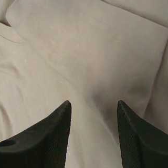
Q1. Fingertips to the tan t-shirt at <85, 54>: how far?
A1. roughly 5.1 cm

